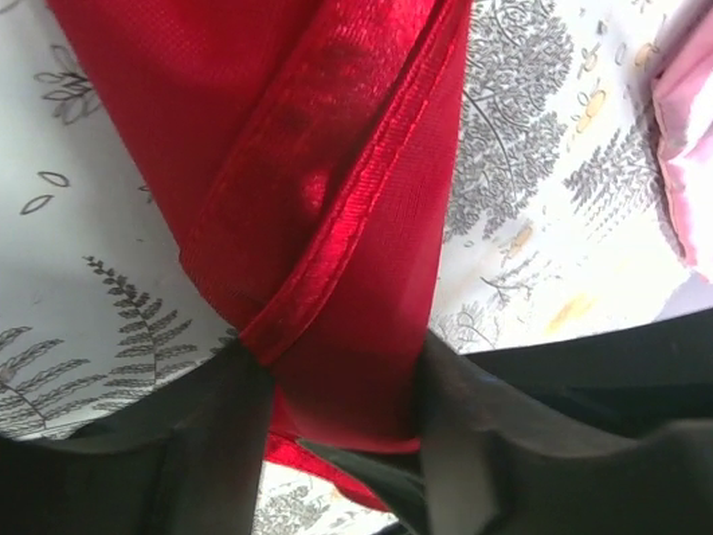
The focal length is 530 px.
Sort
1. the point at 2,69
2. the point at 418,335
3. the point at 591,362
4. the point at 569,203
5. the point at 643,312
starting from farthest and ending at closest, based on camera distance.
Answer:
the point at 643,312, the point at 569,203, the point at 591,362, the point at 418,335, the point at 2,69

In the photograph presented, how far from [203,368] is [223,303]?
0.045 feet

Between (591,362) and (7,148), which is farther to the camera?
(591,362)

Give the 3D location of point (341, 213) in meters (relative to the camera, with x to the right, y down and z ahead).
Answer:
(-0.003, -0.010, 0.097)

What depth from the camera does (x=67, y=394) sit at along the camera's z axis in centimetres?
11.8

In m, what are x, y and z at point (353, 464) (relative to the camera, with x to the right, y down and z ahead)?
(-0.001, 0.059, 0.157)

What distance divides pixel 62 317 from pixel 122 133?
4.2 centimetres

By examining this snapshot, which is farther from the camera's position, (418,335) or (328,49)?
(418,335)

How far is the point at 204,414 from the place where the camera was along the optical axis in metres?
0.082

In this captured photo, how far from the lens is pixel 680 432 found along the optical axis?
1.41 inches

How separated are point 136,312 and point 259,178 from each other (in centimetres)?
4.8

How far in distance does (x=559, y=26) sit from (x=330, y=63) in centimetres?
9.4

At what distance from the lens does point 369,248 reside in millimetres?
103

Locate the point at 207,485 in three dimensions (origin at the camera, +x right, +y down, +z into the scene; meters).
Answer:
(-0.023, 0.034, 0.082)

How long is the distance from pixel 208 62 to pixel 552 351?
0.411ft

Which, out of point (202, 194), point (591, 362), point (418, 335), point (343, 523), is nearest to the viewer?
point (202, 194)

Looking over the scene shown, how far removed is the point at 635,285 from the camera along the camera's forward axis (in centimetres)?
45.4

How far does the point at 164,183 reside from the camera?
0.091m

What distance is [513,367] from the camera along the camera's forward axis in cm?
16.0

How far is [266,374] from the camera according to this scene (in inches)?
4.92

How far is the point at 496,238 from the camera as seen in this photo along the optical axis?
210 millimetres

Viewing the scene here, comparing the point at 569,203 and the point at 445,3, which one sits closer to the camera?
the point at 445,3

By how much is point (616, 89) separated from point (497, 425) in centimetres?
16.5
